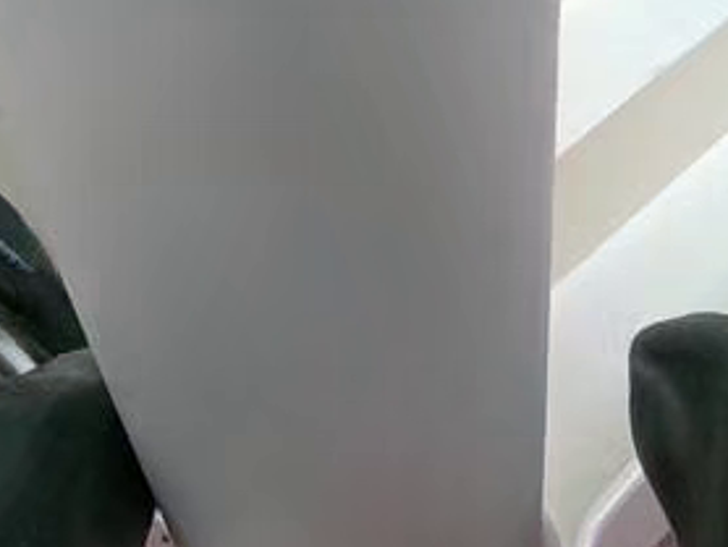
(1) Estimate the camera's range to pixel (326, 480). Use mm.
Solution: 79
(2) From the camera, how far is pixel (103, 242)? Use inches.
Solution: 2.7
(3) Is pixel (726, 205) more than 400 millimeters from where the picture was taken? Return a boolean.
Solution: False
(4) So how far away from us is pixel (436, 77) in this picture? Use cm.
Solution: 6.5
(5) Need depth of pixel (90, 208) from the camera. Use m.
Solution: 0.068
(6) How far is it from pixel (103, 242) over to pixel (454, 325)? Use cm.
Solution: 2.5
